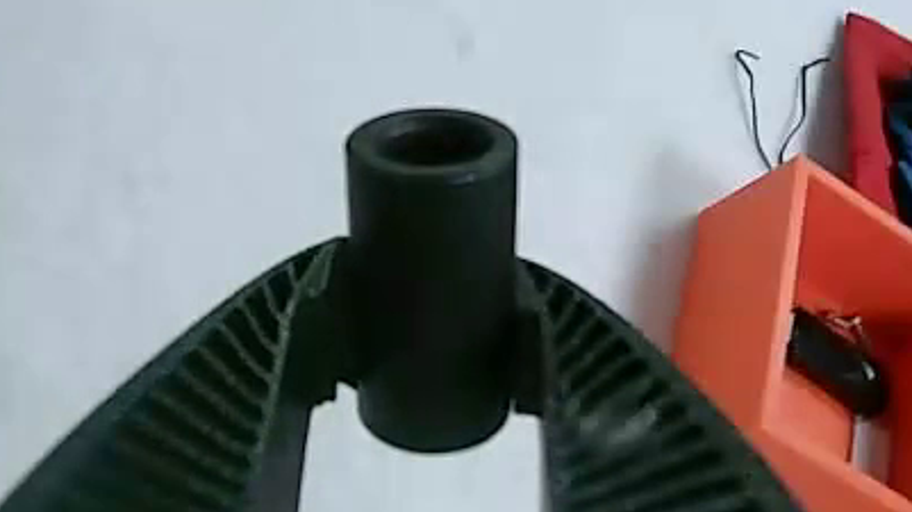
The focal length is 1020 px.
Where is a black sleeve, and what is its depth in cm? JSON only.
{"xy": [433, 274], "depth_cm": 12.2}
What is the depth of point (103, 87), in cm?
28.9
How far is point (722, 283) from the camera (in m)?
0.345
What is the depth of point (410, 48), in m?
0.352
